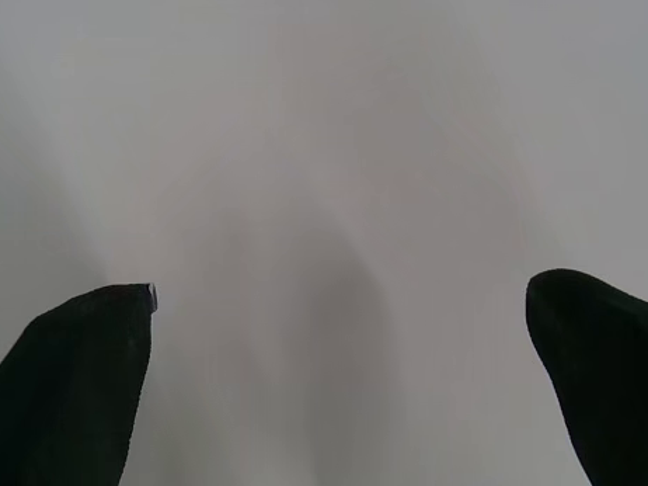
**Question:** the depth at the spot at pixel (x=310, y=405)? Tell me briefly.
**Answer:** Estimated at 5.1 inches.

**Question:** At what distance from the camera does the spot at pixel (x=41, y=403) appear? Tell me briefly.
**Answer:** It's about 2.4 inches away.

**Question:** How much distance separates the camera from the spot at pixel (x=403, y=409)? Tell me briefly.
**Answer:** Roughly 5.1 inches from the viewpoint.

